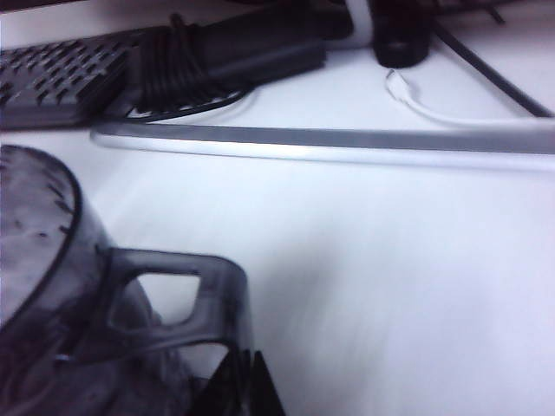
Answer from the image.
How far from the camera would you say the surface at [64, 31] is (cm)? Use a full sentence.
In camera coordinates, the surface at [64, 31] has a depth of 41.5 cm.
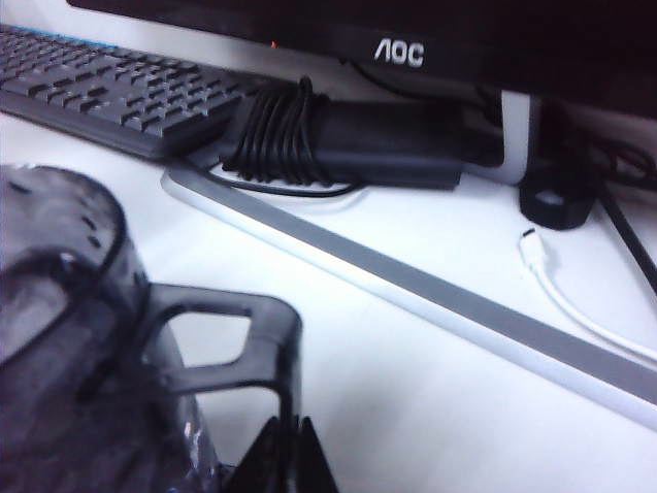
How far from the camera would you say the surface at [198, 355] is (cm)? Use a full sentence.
In camera coordinates, the surface at [198, 355] has a depth of 18.9 cm.
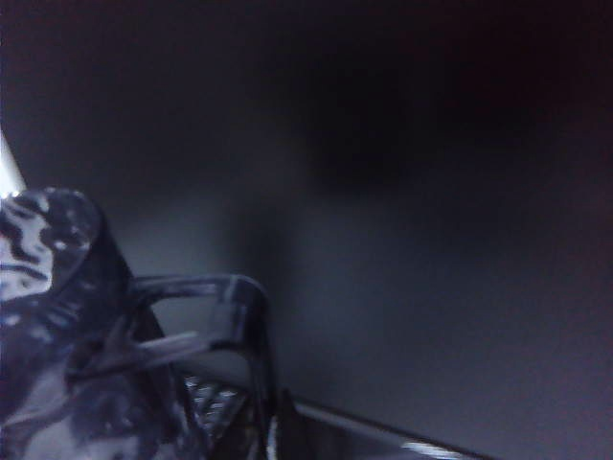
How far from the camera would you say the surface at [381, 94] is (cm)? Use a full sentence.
In camera coordinates, the surface at [381, 94] has a depth of 15.5 cm.
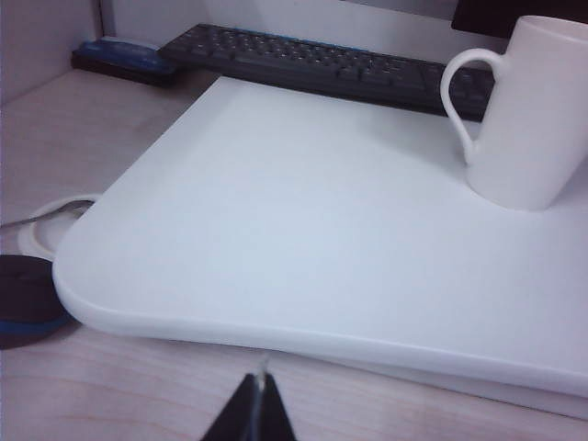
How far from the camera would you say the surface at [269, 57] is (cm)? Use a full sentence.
In camera coordinates, the surface at [269, 57] has a depth of 47.2 cm.
